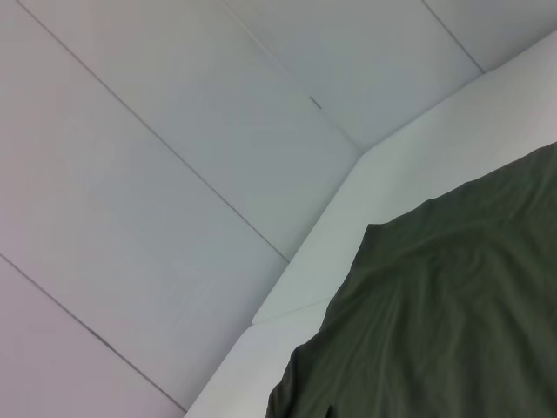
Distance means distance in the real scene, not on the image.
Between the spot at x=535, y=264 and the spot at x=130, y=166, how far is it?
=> Around 810 mm, point to point.
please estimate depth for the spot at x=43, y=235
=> Roughly 967 mm from the viewpoint.
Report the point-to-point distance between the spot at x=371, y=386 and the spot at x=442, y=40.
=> The distance is about 826 mm.
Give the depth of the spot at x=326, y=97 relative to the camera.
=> The depth is 1362 mm.
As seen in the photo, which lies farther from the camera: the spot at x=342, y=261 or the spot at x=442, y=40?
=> It would be the spot at x=442, y=40.
